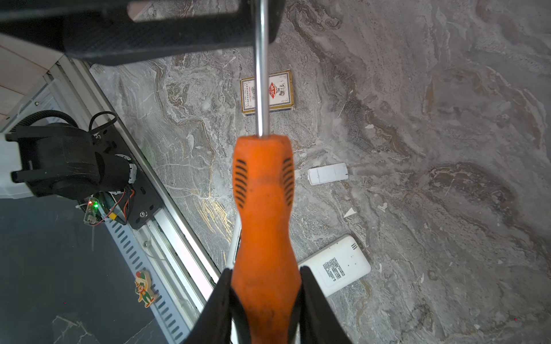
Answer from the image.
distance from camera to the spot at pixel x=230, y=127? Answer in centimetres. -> Maybe 34.8cm.
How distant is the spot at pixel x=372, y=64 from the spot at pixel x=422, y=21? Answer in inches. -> I'd say 3.9in.
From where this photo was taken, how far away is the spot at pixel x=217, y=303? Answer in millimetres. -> 70mm, roughly.
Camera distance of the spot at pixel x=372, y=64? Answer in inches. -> The depth is 12.5in.
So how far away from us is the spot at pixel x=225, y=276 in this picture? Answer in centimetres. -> Roughly 8.5cm.
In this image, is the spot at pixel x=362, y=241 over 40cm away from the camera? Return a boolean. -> false
